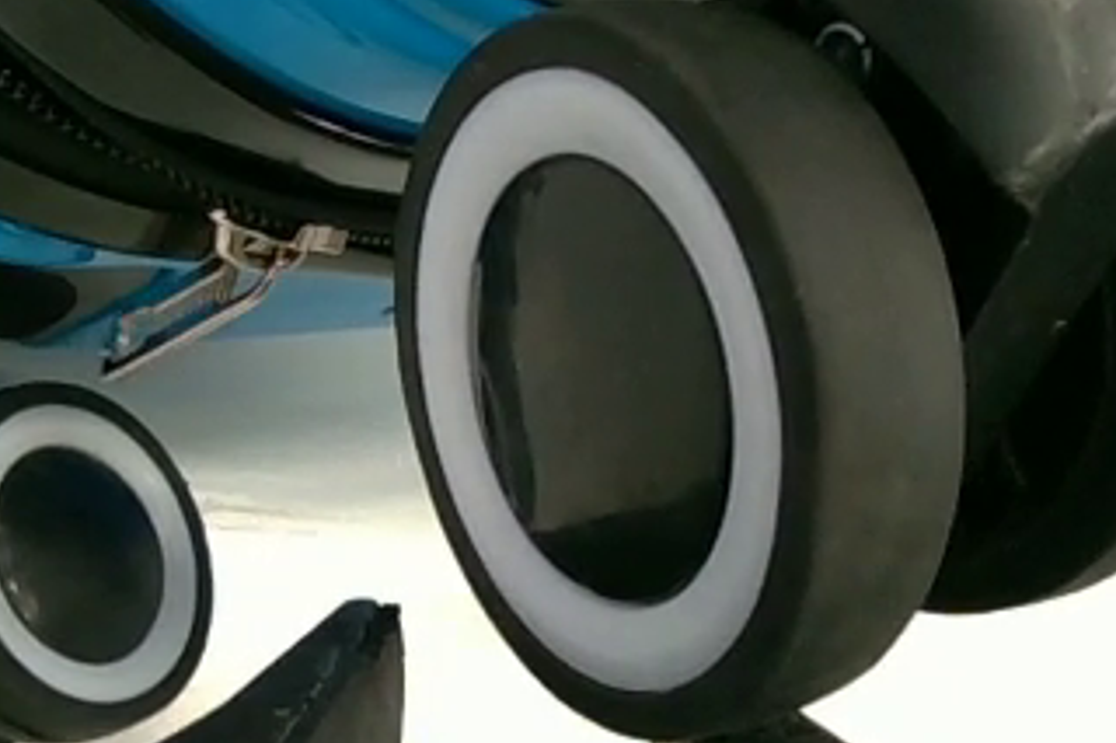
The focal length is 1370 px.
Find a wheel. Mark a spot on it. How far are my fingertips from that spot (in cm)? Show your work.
Where the fingertips would meet: pixel (524, 622), depth ~ 14.9 cm
Wheel: pixel (657, 402), depth ~ 9.6 cm
Ahead = object depth - fingertip depth = 9.6 - 14.9 = -5.3 cm
Right of the fingertips ~ 1.1 cm
Down from the fingertips ~ -2.1 cm
Total distance = sqrt(ahead**2 + right**2 + down**2) = sqrt((-5.3)**2 + 1.1**2 + (-2.1)**2) = 5.8 cm
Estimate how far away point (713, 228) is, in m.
0.088
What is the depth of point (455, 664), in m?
0.315
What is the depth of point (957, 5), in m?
0.087
